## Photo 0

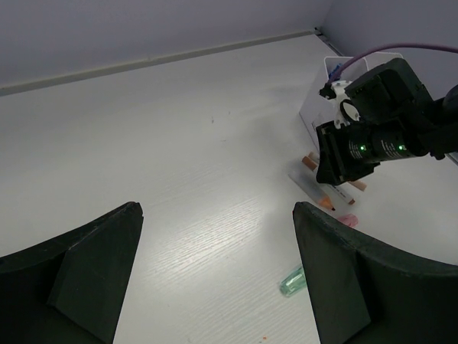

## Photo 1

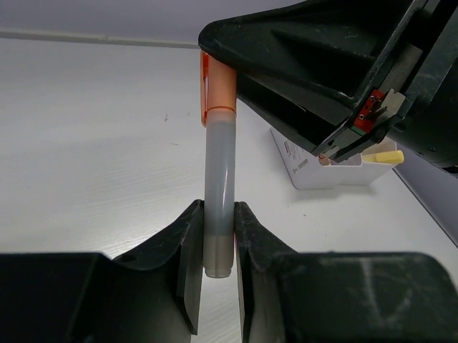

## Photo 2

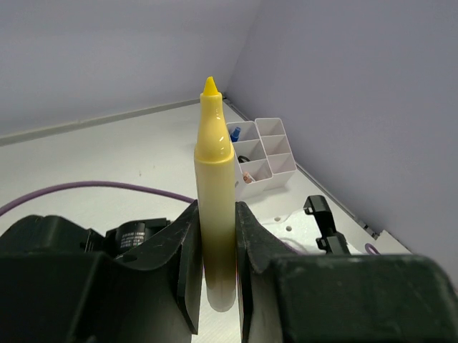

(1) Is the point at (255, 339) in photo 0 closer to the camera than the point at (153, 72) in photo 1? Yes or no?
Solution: yes
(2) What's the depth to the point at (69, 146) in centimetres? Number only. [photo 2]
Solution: 63.7
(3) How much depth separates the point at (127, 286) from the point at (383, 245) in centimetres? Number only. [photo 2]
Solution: 75.7
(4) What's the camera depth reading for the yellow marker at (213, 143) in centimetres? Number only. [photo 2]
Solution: 9.7
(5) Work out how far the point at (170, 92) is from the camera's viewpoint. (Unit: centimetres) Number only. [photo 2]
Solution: 87.7
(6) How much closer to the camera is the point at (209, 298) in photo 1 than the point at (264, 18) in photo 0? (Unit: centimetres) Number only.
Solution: 46.2
